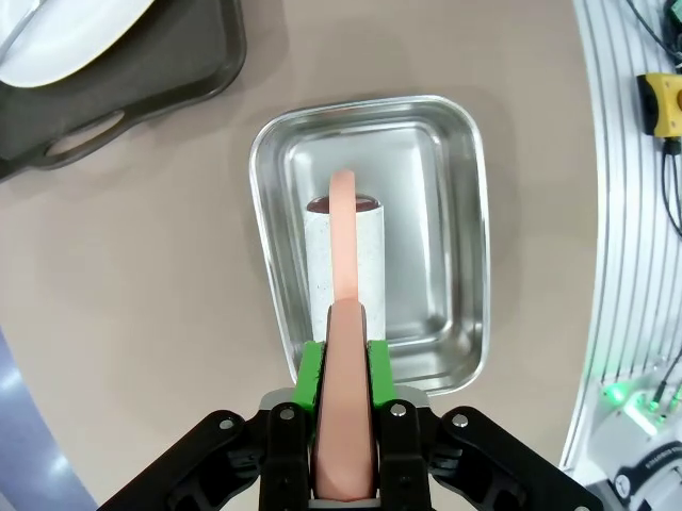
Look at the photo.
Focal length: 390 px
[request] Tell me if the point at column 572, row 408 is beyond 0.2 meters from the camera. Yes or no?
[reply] Yes.
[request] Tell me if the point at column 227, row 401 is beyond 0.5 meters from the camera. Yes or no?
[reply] No.
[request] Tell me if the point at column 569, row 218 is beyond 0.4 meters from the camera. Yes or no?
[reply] No.
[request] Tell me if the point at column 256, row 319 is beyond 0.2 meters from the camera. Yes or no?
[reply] Yes.
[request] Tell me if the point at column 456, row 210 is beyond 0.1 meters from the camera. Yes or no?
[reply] Yes.
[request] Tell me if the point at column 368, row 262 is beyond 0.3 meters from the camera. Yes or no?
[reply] No.
